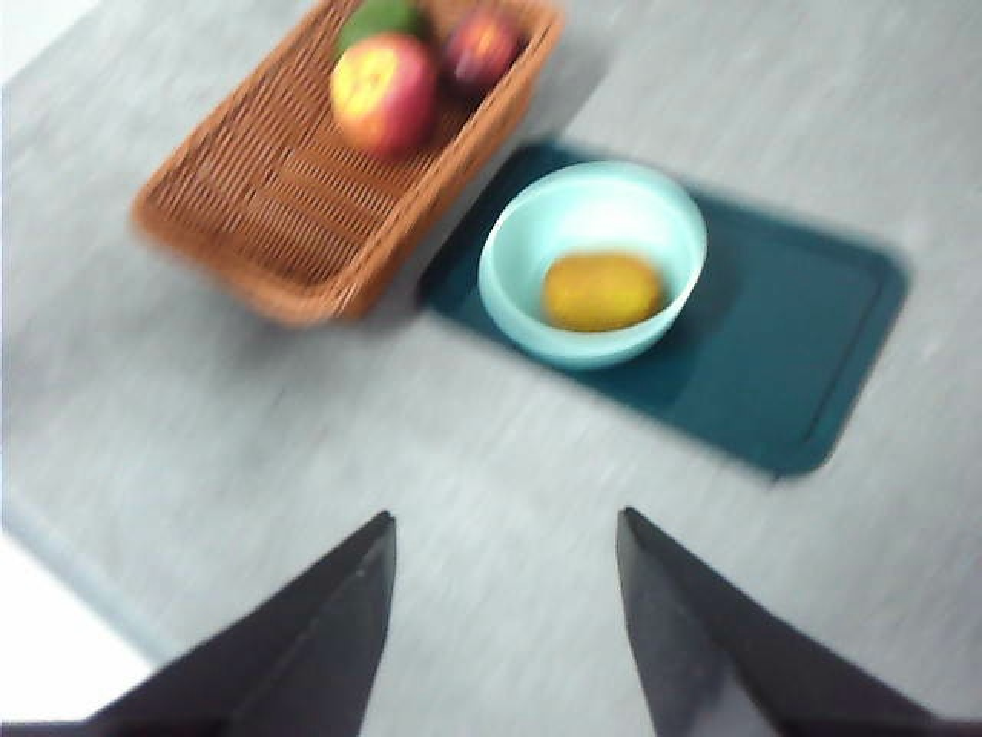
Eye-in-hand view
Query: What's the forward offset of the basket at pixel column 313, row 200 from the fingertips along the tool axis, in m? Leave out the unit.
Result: 0.418
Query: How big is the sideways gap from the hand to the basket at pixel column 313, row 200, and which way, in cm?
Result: 14.0 left
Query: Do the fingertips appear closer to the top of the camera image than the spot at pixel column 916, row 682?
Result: yes
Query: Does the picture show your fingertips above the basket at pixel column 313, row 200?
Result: no
